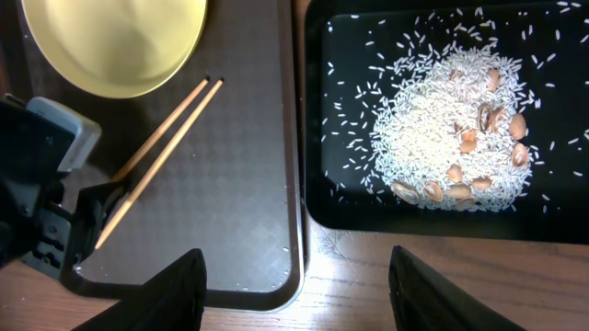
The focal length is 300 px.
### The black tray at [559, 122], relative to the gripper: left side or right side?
right

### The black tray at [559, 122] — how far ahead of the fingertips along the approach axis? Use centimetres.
15.8

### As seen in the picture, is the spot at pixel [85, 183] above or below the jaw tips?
above

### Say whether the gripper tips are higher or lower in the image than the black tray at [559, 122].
lower

